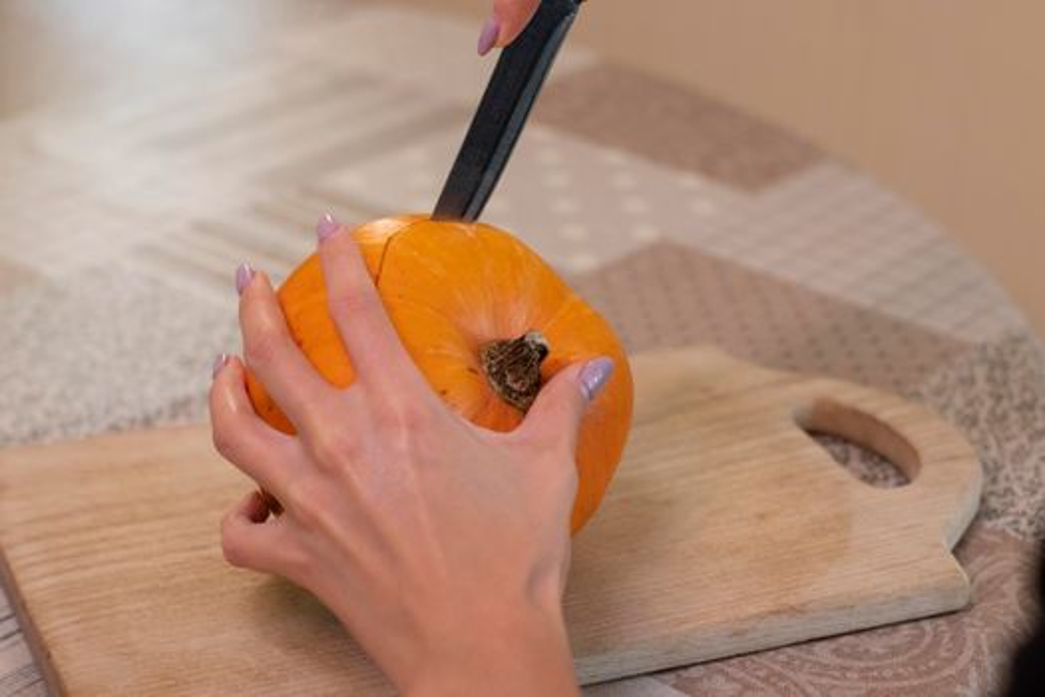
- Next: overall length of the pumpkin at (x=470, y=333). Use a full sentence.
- The longest visible dimension of the pumpkin at (x=470, y=333) is 0.14 m.
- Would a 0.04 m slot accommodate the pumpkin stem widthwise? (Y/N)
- Y
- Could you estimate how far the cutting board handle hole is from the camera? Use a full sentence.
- The camera is separated from the cutting board handle hole by 1.23 m.
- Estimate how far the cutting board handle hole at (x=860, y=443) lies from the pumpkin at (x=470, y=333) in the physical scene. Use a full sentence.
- Measured point to point, the pumpkin at (x=470, y=333) and the cutting board handle hole at (x=860, y=443) are 0.29 m apart.
